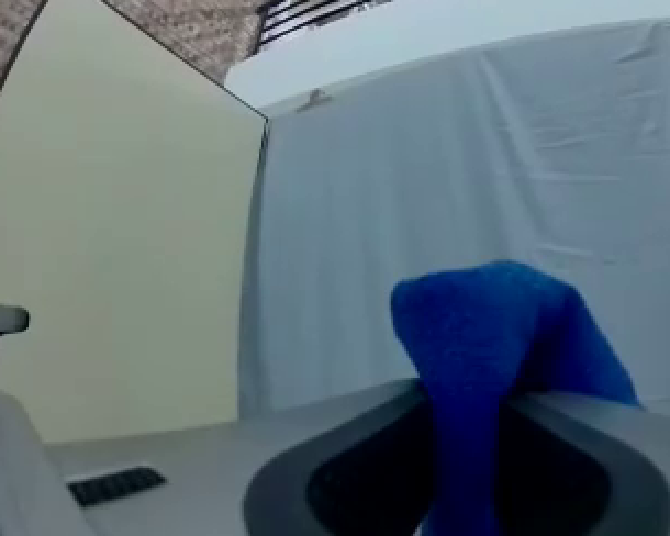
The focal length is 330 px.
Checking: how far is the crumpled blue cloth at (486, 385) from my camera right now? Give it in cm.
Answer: approx. 8.8 centimeters
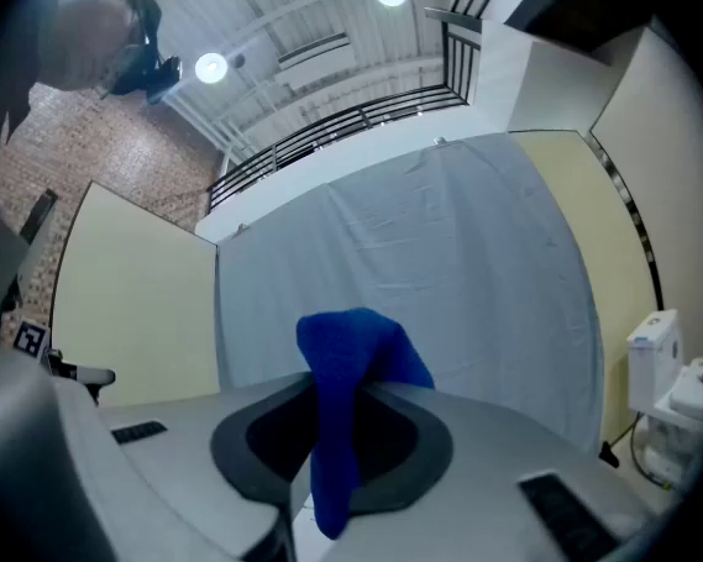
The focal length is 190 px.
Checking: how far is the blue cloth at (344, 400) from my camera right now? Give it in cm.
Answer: approx. 9.0 centimeters
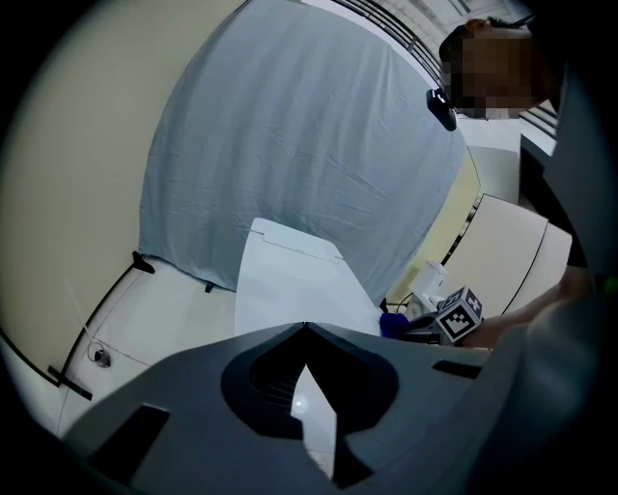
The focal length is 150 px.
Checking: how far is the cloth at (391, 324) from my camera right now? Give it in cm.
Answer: approx. 31.5 centimeters
